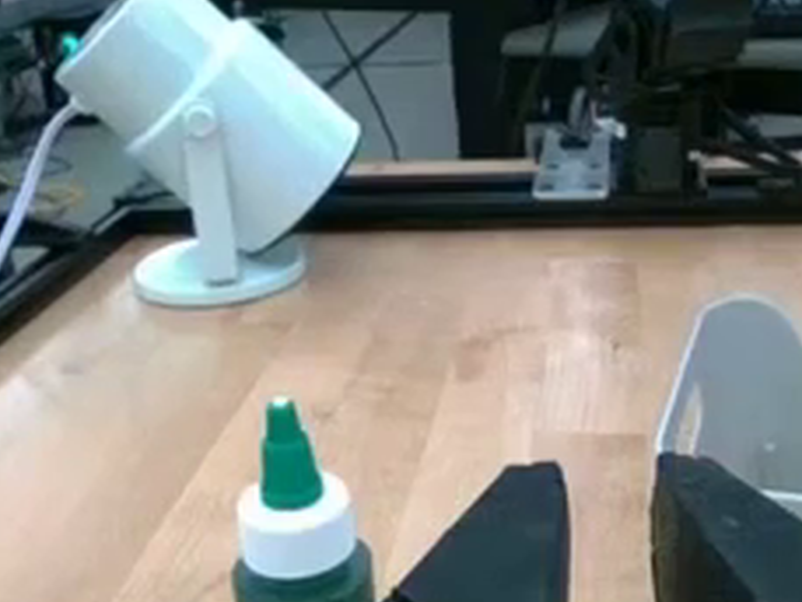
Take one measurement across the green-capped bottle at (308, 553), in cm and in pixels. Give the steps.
Physical span: about 3.1 cm
Opposite edges: (239, 553), (365, 553)
Apparent span = 365 - 239 = 126 px
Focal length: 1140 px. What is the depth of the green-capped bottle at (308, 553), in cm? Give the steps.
Distance = focal length * physical span / apparent span = 1140 * 3.1 / 126 = 28.0 cm
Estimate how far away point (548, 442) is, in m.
0.484
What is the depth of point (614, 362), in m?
0.552
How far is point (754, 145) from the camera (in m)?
0.757
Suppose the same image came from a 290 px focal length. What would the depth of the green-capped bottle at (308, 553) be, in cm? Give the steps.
Distance = focal length * physical span / apparent span = 290 * 3.1 / 126 = 7.1 cm
